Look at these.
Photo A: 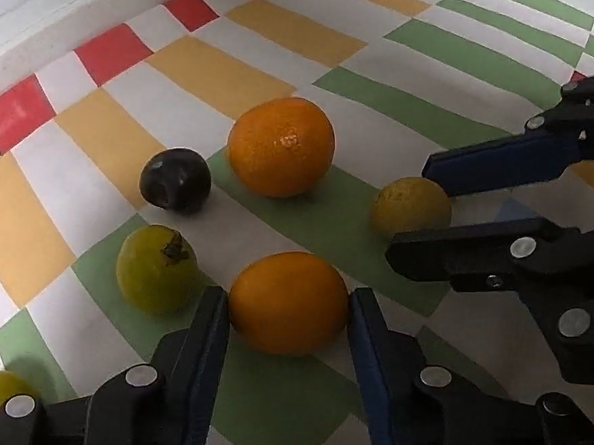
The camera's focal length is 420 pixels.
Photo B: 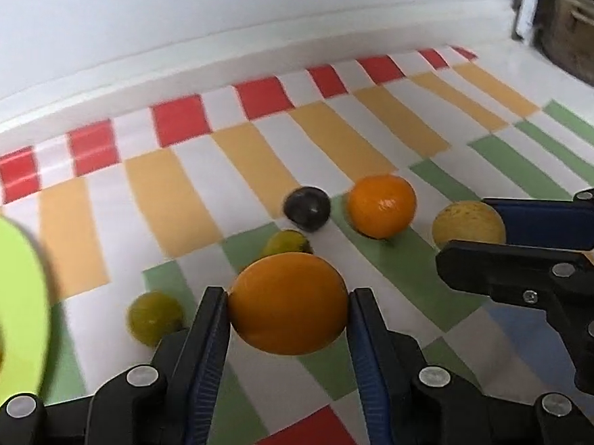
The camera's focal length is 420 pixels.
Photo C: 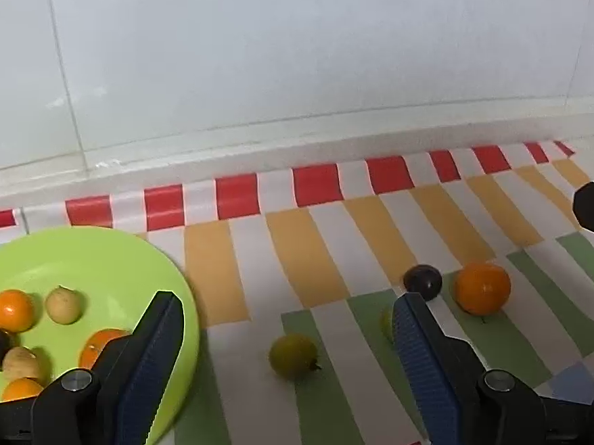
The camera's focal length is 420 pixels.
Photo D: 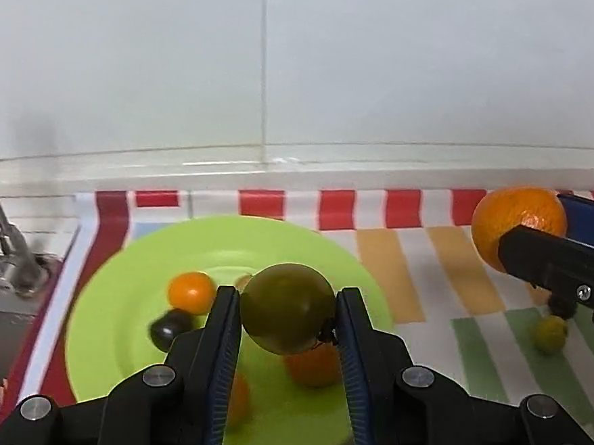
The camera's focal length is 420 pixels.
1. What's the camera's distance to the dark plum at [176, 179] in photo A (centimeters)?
Depth: 14.8 cm.
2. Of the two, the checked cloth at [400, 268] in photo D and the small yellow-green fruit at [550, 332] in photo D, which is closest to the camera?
The small yellow-green fruit, I think.
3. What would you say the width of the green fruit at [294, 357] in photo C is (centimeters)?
2.9 cm, roughly.
